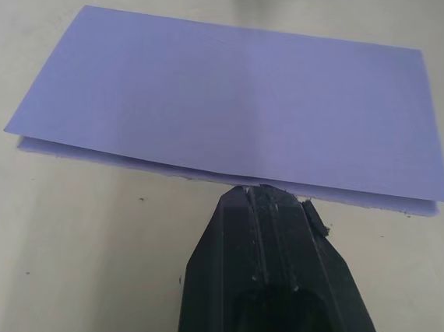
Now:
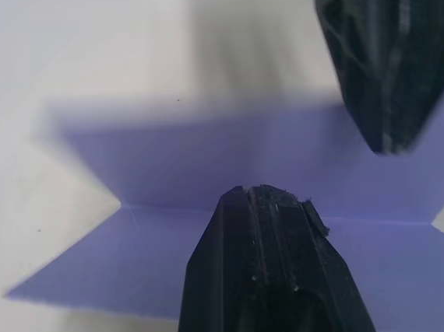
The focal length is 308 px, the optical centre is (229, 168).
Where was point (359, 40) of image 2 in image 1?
moved
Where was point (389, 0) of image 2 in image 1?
moved
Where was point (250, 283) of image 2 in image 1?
on the gripper
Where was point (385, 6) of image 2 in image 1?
moved
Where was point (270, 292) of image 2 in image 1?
on the gripper
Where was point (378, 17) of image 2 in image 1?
moved
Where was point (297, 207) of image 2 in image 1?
on the gripper
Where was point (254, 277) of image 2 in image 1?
on the gripper
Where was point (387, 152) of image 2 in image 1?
moved
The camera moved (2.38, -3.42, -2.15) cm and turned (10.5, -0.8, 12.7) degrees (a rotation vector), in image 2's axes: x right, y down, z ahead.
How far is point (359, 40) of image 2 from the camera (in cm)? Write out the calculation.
Match in image 1: it moved, so can't triangulate
Estimated depth ≈ 6.6 cm
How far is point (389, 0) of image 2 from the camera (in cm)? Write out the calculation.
Match in image 1: it moved, so can't triangulate
Estimated depth ≈ 6.3 cm
